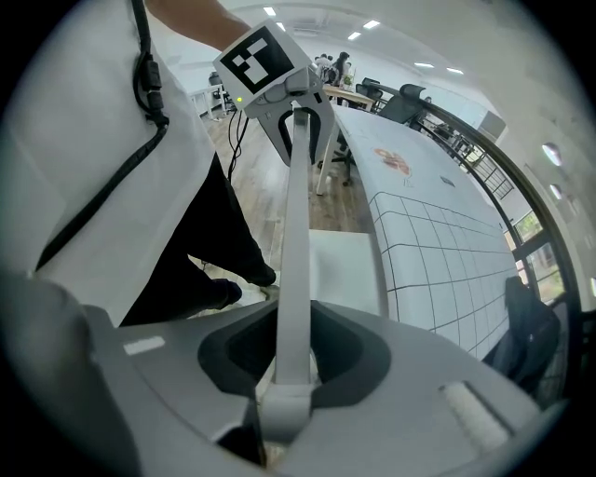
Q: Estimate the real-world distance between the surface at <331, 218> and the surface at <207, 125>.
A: About 10.6 feet apart.
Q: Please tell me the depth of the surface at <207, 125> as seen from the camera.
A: 7.2 feet or so.
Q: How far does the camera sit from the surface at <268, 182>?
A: 4.4 feet from the camera.
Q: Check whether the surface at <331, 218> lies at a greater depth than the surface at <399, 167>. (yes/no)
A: yes
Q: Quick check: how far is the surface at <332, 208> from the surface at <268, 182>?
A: I get 2.2 feet.
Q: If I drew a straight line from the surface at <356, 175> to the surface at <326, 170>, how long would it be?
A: Just about 2.2 feet.
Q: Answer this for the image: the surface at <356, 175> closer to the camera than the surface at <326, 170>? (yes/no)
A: no
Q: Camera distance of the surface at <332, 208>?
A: About 4.0 feet from the camera.
